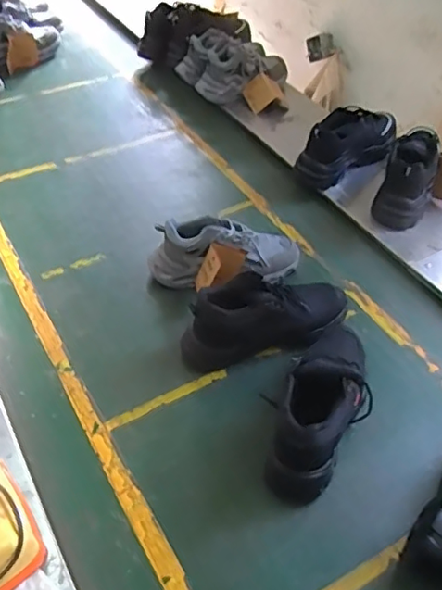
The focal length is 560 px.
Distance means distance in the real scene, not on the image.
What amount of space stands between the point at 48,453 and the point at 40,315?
0.29 m

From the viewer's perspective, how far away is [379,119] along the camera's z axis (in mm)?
1350

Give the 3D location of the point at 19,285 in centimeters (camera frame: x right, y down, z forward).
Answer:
(-39.4, -1.8, 109.2)

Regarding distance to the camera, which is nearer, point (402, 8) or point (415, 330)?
point (415, 330)

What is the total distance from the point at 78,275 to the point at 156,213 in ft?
0.78

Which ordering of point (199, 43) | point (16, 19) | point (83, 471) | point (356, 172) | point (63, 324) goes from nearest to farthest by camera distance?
1. point (83, 471)
2. point (63, 324)
3. point (356, 172)
4. point (199, 43)
5. point (16, 19)

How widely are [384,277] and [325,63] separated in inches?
35.72

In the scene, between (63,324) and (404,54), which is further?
(404,54)

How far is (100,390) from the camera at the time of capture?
0.94m

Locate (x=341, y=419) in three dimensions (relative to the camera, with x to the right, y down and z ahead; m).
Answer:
(0.167, 0.173, 0.786)

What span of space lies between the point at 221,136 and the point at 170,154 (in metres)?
0.17

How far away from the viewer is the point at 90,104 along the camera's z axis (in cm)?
156.2

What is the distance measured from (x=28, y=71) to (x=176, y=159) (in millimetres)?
640

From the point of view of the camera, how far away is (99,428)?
89.1 cm

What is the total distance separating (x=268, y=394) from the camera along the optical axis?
0.91 metres

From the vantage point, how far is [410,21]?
1.56 metres

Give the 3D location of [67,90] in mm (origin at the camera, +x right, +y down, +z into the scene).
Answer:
(-443, -590, 1609)

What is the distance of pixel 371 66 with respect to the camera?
1668 mm

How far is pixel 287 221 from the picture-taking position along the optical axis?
1310 millimetres

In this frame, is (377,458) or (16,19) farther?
(16,19)

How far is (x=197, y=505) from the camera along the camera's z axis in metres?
0.82

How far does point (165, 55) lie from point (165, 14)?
140 millimetres

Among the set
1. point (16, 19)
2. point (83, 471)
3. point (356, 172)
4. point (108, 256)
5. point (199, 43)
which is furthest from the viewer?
point (16, 19)
